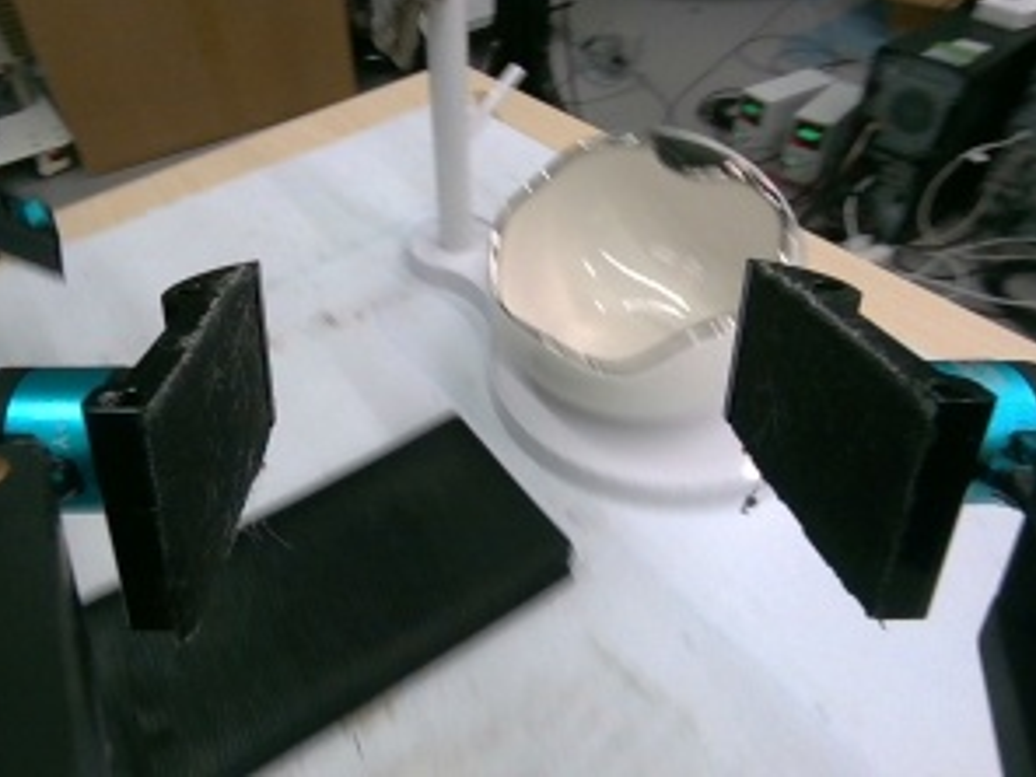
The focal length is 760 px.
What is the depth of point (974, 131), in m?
1.385
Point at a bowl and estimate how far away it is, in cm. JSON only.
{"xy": [628, 232], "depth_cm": 37.9}
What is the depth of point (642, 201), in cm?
36.8
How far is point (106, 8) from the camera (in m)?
1.661
